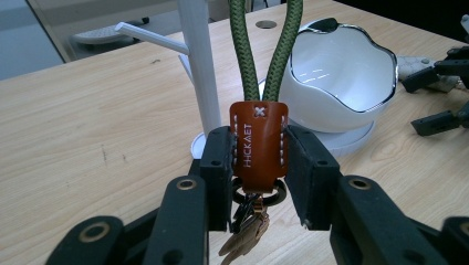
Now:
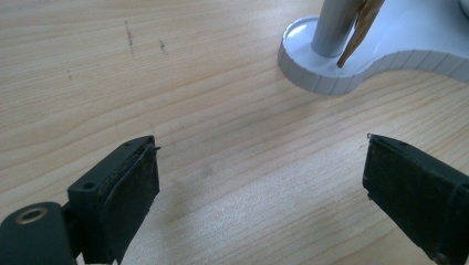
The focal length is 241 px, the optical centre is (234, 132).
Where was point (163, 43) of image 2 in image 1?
[124, 156]
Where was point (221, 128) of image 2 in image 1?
[157, 203]
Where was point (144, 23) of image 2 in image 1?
[113, 144]
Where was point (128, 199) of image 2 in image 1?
on the gripper
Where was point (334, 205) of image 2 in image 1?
[216, 237]
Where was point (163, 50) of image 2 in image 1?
[124, 160]
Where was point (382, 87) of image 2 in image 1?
hidden
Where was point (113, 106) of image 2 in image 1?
[95, 200]
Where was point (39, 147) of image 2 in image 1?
[51, 231]
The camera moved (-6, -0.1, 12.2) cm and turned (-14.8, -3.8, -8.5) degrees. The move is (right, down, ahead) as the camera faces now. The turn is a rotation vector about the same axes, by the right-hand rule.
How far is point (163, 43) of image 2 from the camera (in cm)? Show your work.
Same point in image 1: (124, 156)
Lens distortion: small
Without the rotation = (124, 156) rotated by (14.8, 3.8, 8.5) degrees = (144, 78)
Parallax in y = 78 - 43 = 35 px
Pixels from centre = 78 - 132 = -54 px
Depth = (focal length * move down - pixels from centre * move ahead) / parallax = (241 * (-0.1) - (-54) * 12.2) / 35 = (-24.1 - (-658.8)) / 35 = 634.7 / 35 = 18.1 cm
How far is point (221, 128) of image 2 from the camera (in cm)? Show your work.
Same point in image 1: (157, 203)
Lens distortion: small
Without the rotation = (157, 203) rotated by (14.8, 3.8, 8.5) degrees = (172, 128)
Parallax in x = 172 - 221 = -49 px
Pixels from centre = 172 - 234 = -62 px
Depth = (focal length * move right - pixels from centre * move ahead) / parallax = (241 * (-6) - (-62) * 12.2) / (-49) = (-1446 - (-756.4)) / (-49) = -689.6 / (-49) = 14.1 cm
